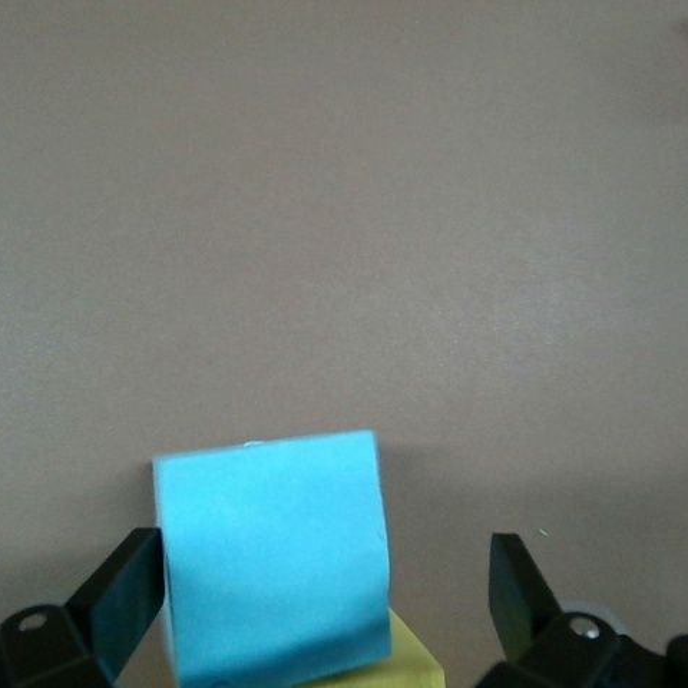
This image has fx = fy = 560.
<question>Assuming the lens faces north, is the light blue block seen at (274, 526) east or west of the yellow block seen at (410, 667)?</question>
<answer>West</answer>
<question>Which piece, left or right, would the light blue block seen at (274, 526) land in if the picture were sliced top to bottom at a point between the light blue block seen at (274, 526) and the yellow block seen at (410, 667)?</question>
<answer>Left</answer>
